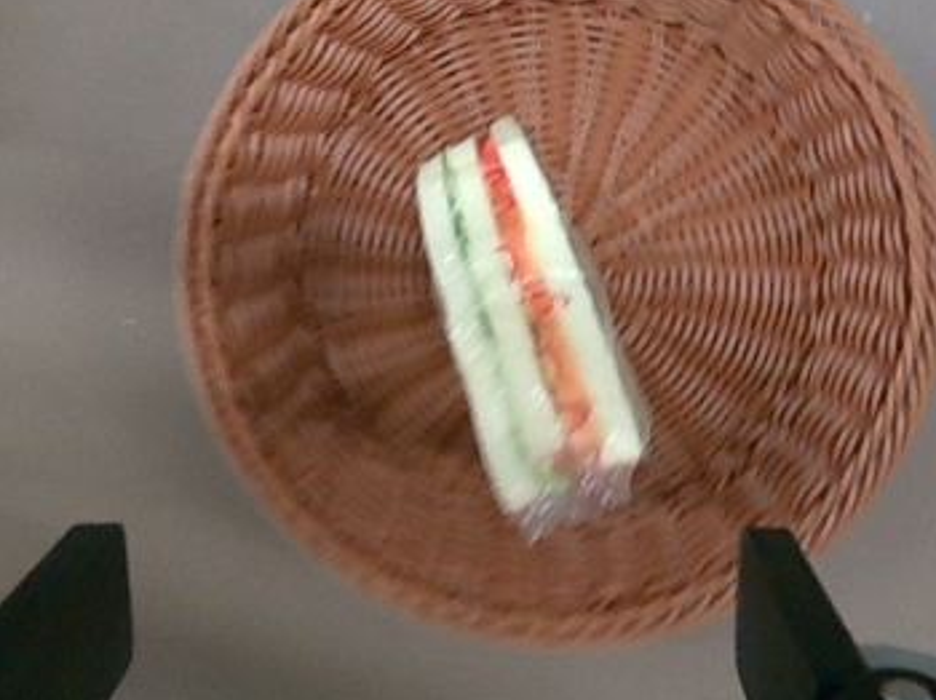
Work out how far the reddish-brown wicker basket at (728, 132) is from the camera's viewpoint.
approx. 42.3 cm

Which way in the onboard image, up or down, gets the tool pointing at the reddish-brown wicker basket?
up

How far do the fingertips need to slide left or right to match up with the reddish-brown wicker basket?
10.0 cm right

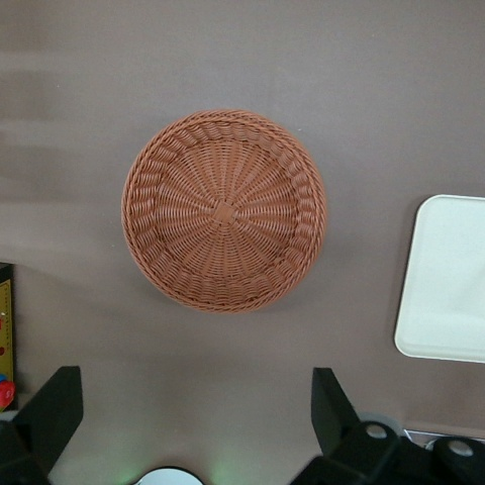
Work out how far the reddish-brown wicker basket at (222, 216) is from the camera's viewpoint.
approx. 60.1 cm

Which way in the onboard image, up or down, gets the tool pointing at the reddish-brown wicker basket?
up

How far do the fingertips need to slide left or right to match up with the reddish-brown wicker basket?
0.5 cm right

